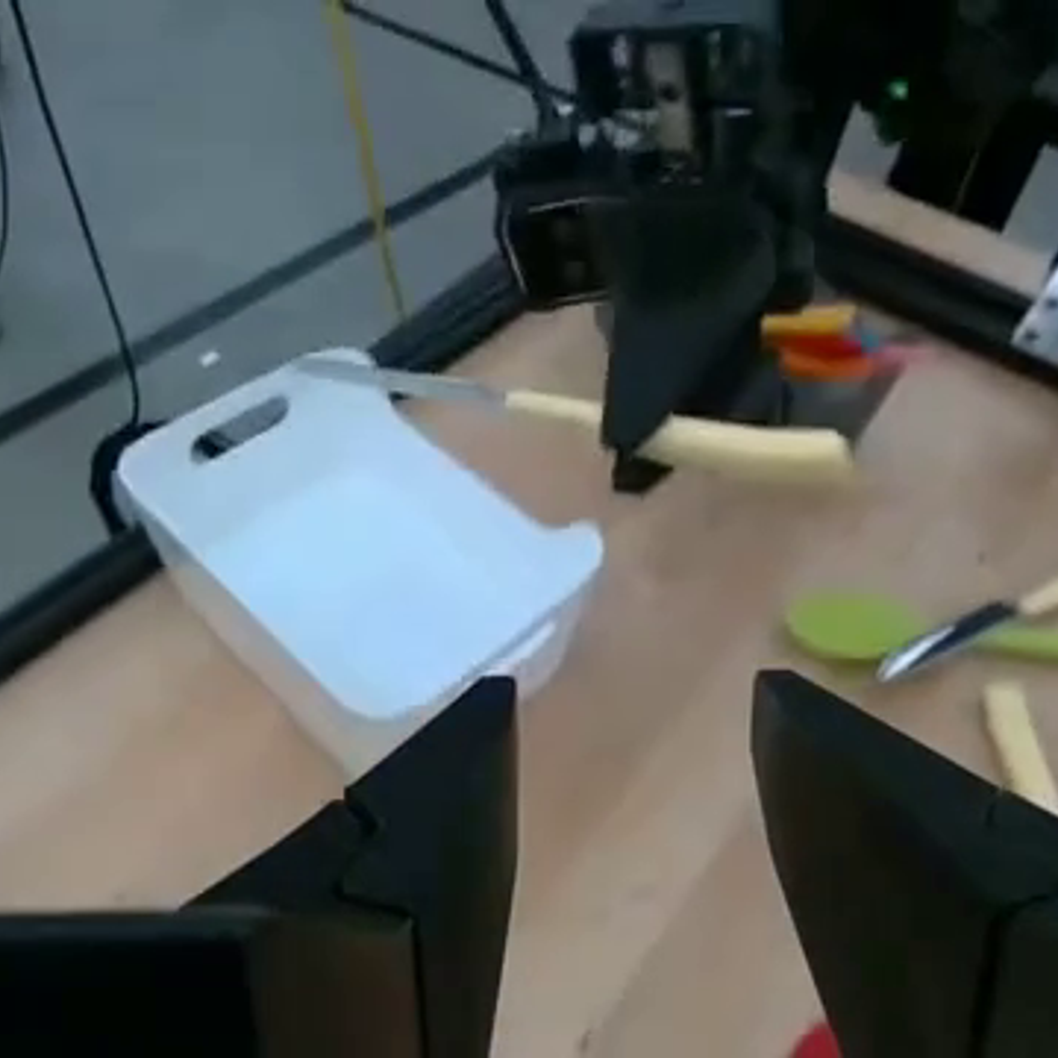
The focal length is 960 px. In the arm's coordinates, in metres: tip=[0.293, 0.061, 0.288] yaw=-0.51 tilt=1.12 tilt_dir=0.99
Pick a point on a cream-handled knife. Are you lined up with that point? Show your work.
Cream-handled knife: pixel (724, 445)
Spot straight below the gripper: below the picture
Error right in the picture ~ 0.054 m
Error up in the picture ~ 0.148 m
Picture right, in the arm's axes = (cos(yaw), sin(yaw)) = (cos(-0.51), sin(-0.51)) = (0.873, -0.488)
Picture up, in the arm's axes = (-sin(yaw), cos(yaw)) = (0.488, 0.873)
Move = error right * picture right + error up * picture up = 0.054 * (0.873, -0.488) + 0.148 * (0.488, 0.873) = (0.119, 0.103) m
Target = tip + move = (0.293, 0.061) + (0.119, 0.103) = (0.412, 0.164) m
Length of the move = sqrt(0.119**2 + 0.103**2) = 0.157 m
Lined up (within 0.02 m)? 0.157 >= 0.02, so no
